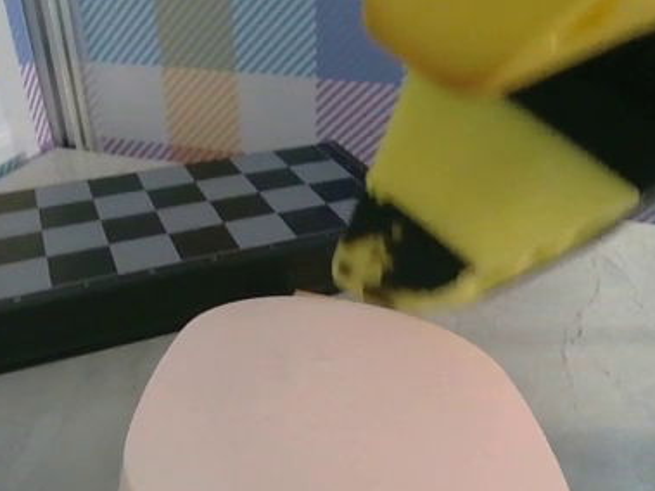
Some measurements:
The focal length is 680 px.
depth check: point (61, 336) vs point (534, 234), which is farther
=> Point (61, 336).
Which is nearer in depth, point (113, 308) or point (336, 99)?
=> Point (113, 308).
How far is point (597, 215) from me, looking through this camera?
=> Around 135 millimetres.
Please report the distance between the lens and point (595, 408).
=> Around 371 millimetres.
